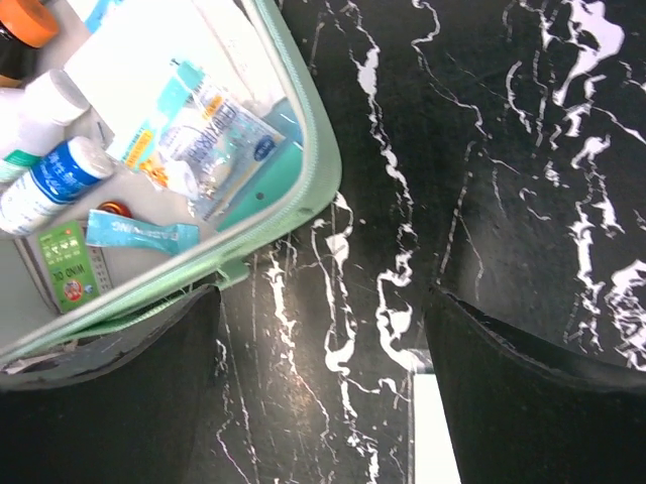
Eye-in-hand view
estimated depth of the white bottle located at (x=77, y=165) = 24.6 cm
the lid located at (x=55, y=96) est. width = 2.7 cm
